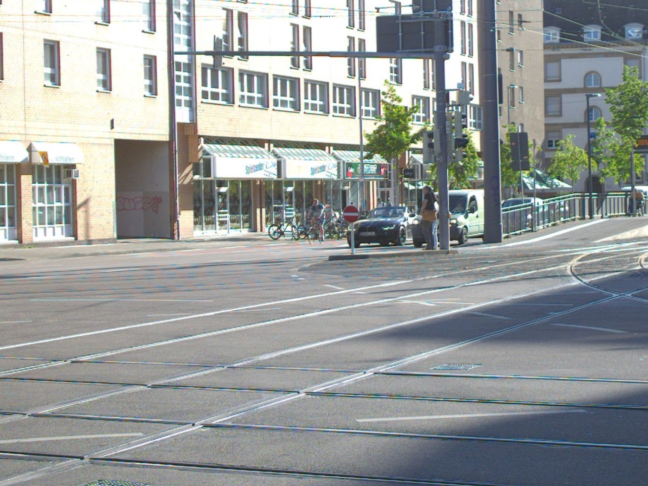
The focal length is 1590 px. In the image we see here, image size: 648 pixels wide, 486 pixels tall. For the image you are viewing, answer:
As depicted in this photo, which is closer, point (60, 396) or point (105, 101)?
point (60, 396)

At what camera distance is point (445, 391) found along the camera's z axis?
1165 cm

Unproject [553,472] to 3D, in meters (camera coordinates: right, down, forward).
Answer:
(1.20, 1.19, 8.32)

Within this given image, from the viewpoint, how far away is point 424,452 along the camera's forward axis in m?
8.96

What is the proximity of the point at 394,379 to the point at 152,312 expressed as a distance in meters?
7.05

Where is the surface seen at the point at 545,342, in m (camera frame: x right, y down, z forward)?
(2.08, 0.92, 14.94)

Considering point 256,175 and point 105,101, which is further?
point 256,175

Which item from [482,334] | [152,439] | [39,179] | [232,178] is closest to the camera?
[152,439]

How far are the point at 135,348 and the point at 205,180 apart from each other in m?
59.1

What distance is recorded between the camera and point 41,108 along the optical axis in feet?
197

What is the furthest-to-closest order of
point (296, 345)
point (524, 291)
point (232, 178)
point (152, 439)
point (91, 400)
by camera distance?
point (232, 178) → point (524, 291) → point (296, 345) → point (91, 400) → point (152, 439)

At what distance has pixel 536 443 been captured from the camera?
917 centimetres

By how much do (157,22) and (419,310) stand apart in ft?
166

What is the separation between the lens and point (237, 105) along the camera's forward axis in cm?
7485

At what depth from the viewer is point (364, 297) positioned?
20.8 meters

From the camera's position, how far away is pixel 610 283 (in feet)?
77.5

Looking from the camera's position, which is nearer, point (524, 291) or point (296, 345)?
point (296, 345)

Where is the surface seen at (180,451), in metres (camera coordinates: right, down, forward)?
(-0.82, 1.18, 9.06)

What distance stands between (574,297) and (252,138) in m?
55.5

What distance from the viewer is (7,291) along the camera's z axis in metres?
22.2

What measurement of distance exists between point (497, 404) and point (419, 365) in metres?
2.52

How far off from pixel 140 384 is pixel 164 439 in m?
2.43

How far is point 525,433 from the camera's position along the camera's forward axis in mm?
9470
